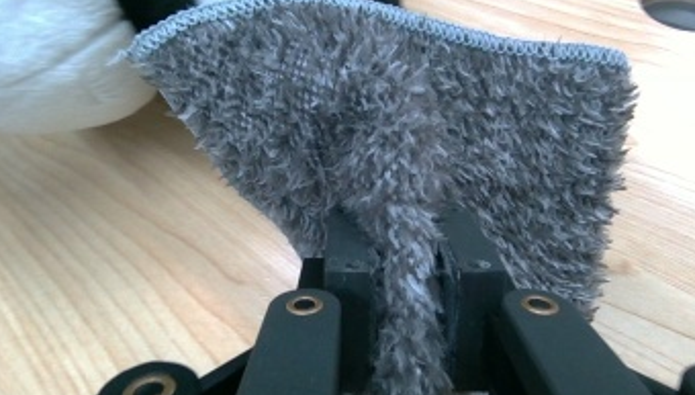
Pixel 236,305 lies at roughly 183 millimeters from the camera.
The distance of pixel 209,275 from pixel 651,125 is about 207 millimeters.
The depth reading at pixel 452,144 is 91 millimeters.
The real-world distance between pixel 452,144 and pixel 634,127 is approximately 152 millimeters.
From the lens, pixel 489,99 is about 90 millimeters away.
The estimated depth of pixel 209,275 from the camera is 192 millimeters.
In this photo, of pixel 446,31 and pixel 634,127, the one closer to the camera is pixel 446,31.
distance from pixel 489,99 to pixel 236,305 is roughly 135 millimeters
